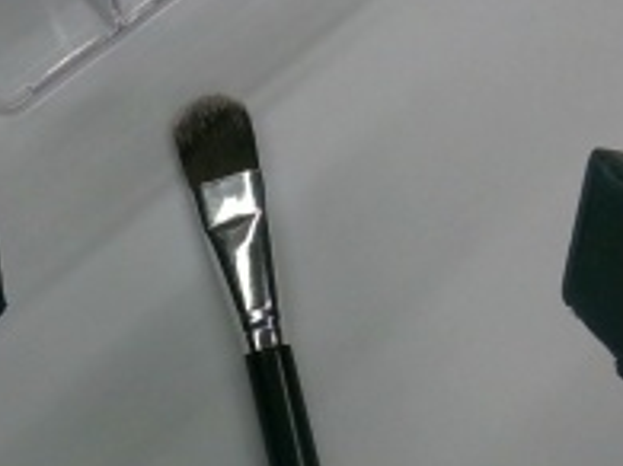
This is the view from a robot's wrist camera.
**Question:** I want to know how far the makeup brush near (263, 359) is from the surface at (180, 94). In centimeters, please.
**Answer:** about 7.5cm

**Question:** depth from camera for the surface at (164, 263)
In centimeters, please.
**Answer:** about 17.6cm

**Question:** How far off is the surface at (266, 253) from whoever took this picture, in centimeters?
**Answer:** about 18.0cm

**Question:** Tell me the distance between the surface at (266, 253) and the surface at (116, 237). In centimeters, please.
**Answer:** about 3.9cm

**Question:** Estimate the true distance between the surface at (164, 65) and the surface at (298, 138). In centimeters, please.
**Answer:** about 4.3cm

**Question:** What depth would a depth sensor at the camera report for the makeup brush near (263, 359), in centimeters?
**Answer:** about 17.3cm

**Question:** distance from camera to the surface at (298, 138), in centimeters?
**Answer:** about 19.0cm

**Question:** Checking: how far is the surface at (164, 65) from my camera right now, in centimeters?
**Answer:** about 18.9cm

